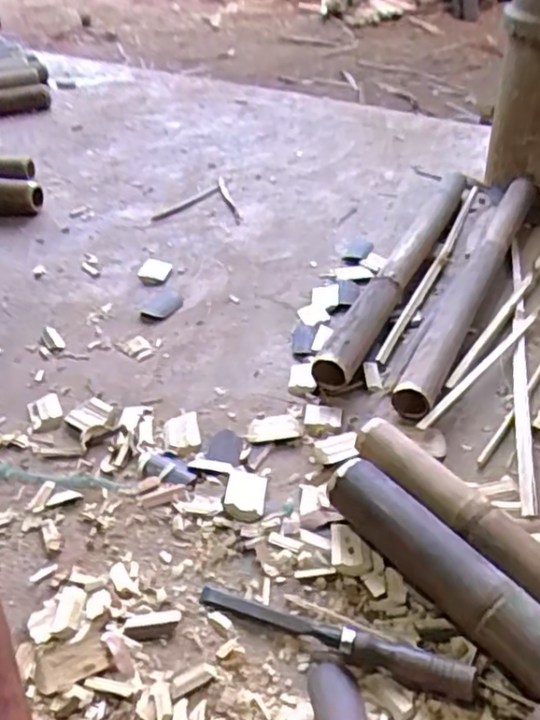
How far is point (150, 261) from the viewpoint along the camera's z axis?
1047mm

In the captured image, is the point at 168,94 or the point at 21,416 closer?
the point at 21,416

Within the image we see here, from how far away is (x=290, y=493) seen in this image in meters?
0.691

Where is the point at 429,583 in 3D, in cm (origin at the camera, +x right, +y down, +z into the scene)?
(13.9, 19.5, 57.0)

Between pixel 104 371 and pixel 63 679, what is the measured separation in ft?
1.324

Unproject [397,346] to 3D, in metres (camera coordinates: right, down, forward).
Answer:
(0.173, -0.019, 0.878)

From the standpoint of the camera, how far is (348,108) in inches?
62.01

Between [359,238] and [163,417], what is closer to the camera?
[163,417]

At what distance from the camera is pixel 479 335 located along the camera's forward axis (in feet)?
2.869

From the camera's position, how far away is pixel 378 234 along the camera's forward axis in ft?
3.705

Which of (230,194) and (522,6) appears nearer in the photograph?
(522,6)

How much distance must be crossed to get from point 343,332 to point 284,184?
569 mm

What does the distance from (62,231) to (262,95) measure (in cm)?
74.7

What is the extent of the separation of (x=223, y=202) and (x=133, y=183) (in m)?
0.223

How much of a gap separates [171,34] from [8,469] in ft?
7.765

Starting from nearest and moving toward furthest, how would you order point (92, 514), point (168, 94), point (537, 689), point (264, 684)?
point (537, 689), point (264, 684), point (92, 514), point (168, 94)

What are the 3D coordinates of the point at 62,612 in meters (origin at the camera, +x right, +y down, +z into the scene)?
(-0.187, 0.227, 0.585)

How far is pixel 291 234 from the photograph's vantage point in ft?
3.654

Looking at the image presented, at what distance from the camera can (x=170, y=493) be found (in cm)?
68.2

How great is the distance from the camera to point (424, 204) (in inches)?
45.01

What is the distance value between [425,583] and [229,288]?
55.8 centimetres

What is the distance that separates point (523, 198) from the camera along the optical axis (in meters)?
1.129

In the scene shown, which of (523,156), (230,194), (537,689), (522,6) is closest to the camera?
(537,689)
